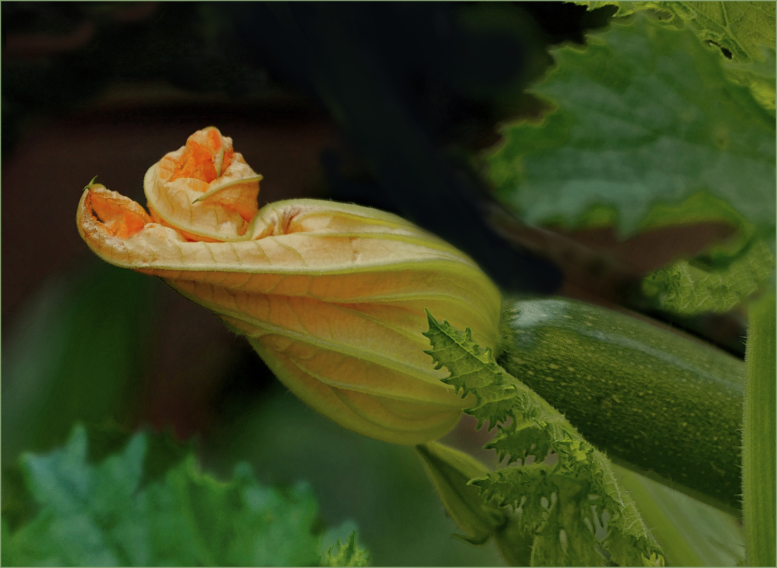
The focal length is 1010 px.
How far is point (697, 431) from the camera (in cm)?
28.1
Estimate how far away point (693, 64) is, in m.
0.185
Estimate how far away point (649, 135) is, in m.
0.181
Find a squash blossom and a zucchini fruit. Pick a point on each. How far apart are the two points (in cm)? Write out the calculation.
Squash blossom: pixel (304, 285), depth ~ 23.1 cm
Zucchini fruit: pixel (634, 391), depth ~ 28.3 cm
Difference across the image ~ 9.3 cm
Depth difference = 28.3 - 23.1 = 5.2 cm
Total distance = sqrt(difference across the image**2 + depth difference**2) = sqrt(9.3**2 + 5.2**2) = 10.7 cm
